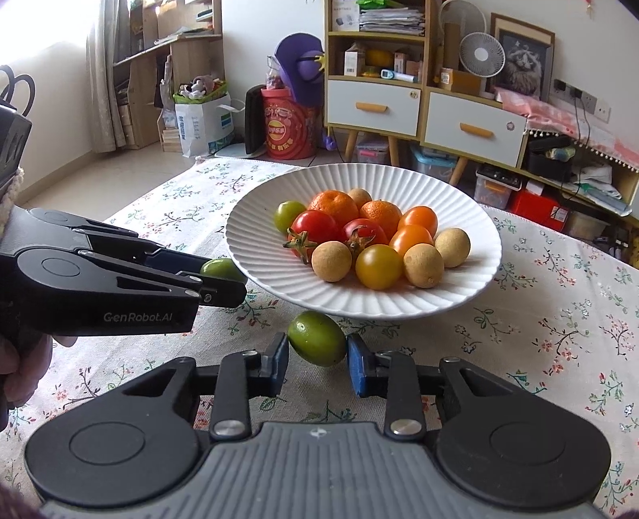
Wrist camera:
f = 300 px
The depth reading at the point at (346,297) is 168 mm.
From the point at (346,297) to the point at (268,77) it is 1363 mm.
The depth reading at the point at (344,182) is 292 mm.
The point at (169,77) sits 1246 mm from the camera.
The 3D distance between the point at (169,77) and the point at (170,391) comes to 1743 mm.
